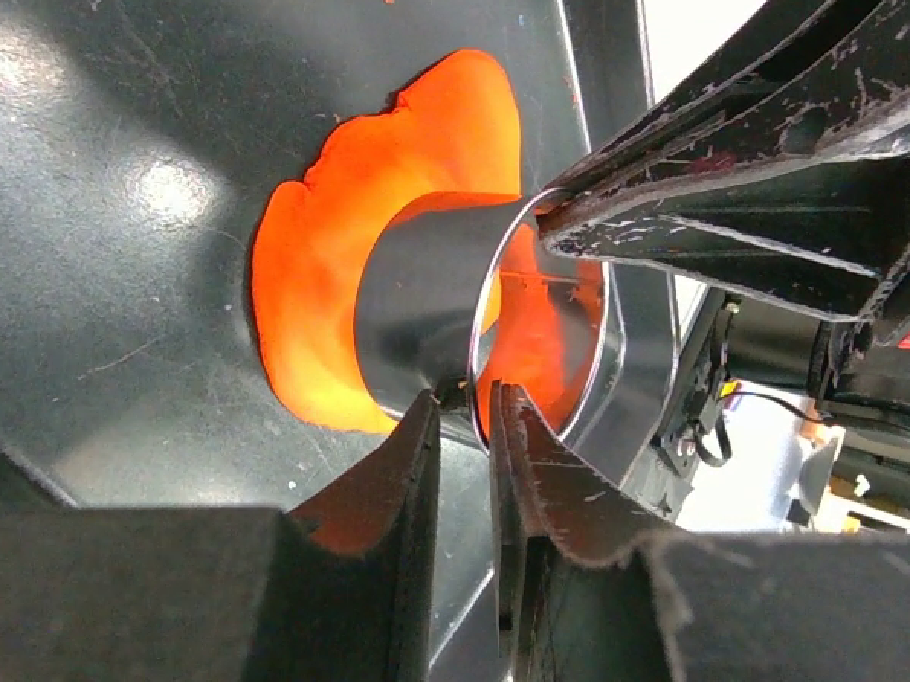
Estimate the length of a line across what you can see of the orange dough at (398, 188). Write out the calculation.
Physical size ≈ 11.8 cm
Opposite edges: (282, 403), (473, 50)
Apparent size = √((473 − 282)² + (403 − 50)²) = 401 px
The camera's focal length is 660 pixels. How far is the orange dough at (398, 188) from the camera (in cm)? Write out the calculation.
Depth = focal length × physical size / apparent size = 660 × 11.8 / 401 = 19.4 cm
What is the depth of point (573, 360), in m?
0.20
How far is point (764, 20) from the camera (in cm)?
12.7
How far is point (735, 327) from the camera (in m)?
0.41
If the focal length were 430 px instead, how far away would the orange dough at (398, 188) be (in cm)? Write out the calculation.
Depth = focal length × physical size / apparent size = 430 × 11.8 / 401 = 12.7 cm
